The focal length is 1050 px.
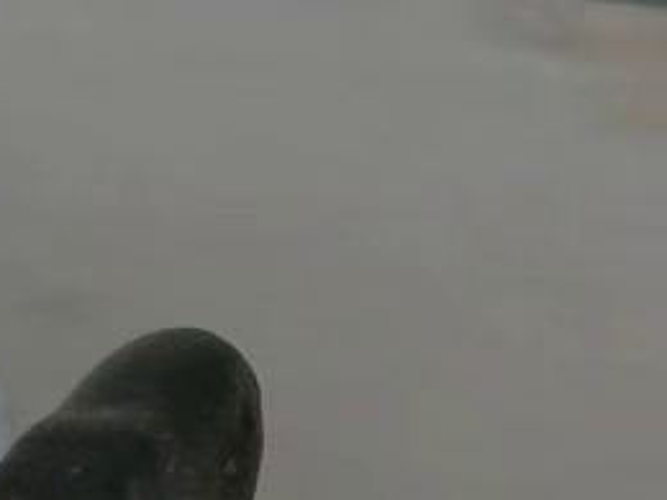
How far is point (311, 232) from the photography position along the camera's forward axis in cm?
44.7

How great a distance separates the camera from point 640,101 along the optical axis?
38.4cm

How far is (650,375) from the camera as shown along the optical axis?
16.77 inches

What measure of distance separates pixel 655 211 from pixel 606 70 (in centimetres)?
5.9

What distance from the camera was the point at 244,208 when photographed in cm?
45.2

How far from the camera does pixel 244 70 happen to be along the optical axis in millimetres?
429

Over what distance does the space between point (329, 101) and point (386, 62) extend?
0.094 ft

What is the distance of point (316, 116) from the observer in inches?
16.80

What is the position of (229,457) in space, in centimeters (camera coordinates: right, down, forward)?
(-0.9, 1.9, 9.5)

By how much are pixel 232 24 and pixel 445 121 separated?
0.298ft

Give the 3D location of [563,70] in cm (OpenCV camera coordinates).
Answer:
(8.7, -6.8, 38.9)

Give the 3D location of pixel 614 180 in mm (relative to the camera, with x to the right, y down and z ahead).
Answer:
(110, -27, 399)

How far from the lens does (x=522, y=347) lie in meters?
0.439

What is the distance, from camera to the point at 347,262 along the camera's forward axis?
17.65 inches

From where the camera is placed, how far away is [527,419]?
0.451m
